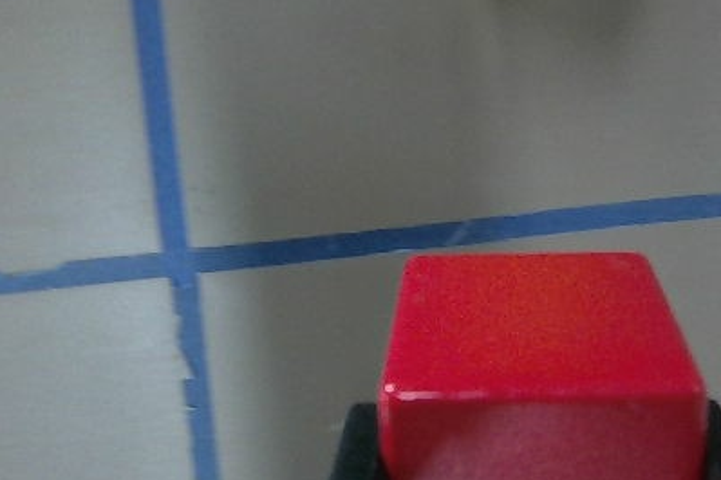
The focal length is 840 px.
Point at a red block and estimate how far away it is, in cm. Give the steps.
Pixel: (543, 392)
Opposite edges: (380, 415), (703, 415)
Size in pixels = 703 - 380 = 323 px
True size ≈ 5.4 cm
Depth = focal length * true size / size in pixels = 840 * 5.4 / 323 = 14.0 cm
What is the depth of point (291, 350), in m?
0.321
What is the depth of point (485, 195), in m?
0.319
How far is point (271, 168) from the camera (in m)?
0.307
